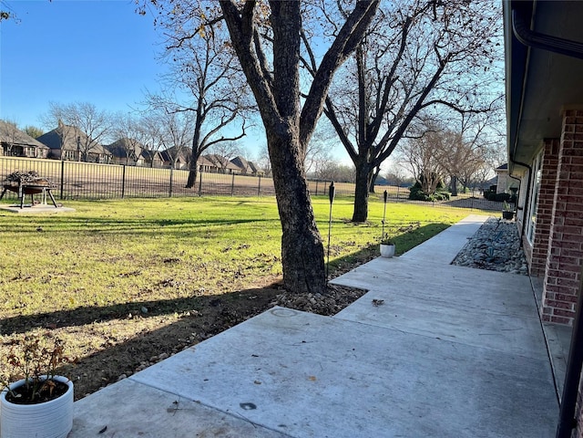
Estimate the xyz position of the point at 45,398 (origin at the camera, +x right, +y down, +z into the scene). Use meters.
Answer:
(-1.29, 0.94, 2.13)

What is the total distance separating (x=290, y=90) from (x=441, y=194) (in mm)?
34456

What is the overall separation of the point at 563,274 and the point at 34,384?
4857mm

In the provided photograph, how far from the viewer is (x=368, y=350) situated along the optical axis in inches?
140

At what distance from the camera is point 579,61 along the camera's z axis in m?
2.85

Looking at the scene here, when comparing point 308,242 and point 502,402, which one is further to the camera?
point 308,242

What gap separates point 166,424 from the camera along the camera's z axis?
2320 millimetres

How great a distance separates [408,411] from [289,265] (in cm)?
274

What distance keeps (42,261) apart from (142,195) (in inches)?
547

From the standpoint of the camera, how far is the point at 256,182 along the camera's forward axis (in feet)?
133

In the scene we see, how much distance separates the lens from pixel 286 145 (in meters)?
4.89

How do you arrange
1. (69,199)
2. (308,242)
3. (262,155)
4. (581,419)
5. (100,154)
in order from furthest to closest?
(262,155) → (100,154) → (69,199) → (308,242) → (581,419)

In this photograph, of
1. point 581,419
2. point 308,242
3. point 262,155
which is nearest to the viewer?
point 581,419

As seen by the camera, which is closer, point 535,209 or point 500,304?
point 500,304

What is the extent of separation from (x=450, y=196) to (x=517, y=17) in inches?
1683

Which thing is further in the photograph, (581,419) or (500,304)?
(500,304)

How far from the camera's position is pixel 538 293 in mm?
5824

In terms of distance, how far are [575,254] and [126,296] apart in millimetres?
5013

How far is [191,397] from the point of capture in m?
2.63

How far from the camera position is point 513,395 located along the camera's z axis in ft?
9.56

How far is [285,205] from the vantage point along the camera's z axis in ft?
16.6

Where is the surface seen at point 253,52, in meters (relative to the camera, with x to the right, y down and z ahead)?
(-0.45, -1.99, 4.86)

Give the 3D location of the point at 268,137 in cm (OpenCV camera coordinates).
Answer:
(-28, -99, 495)
